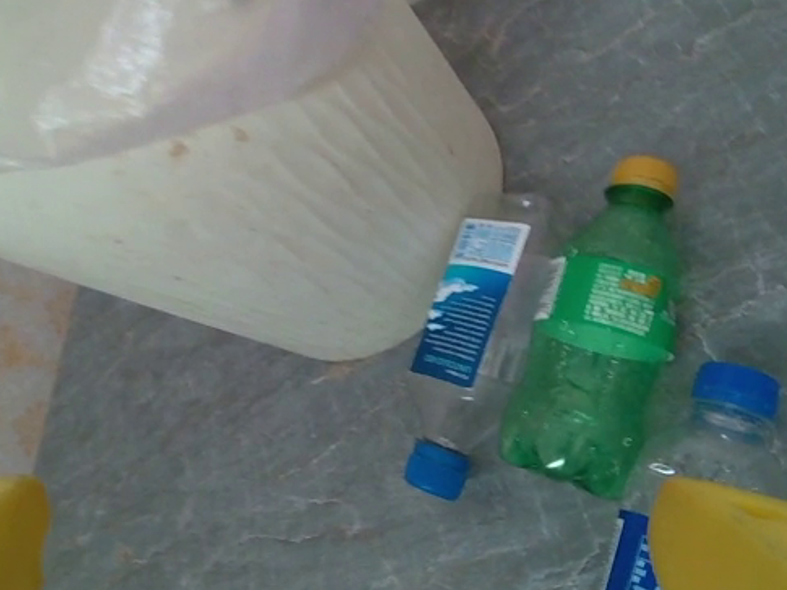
Query: Which side edge of the frame is the green bottle at (586, 357) farthest from: left or right?
Result: left
Query: When the green bottle at (586, 357) is dragged toward the photo's centre, which side of it trails, right or left?
Result: right
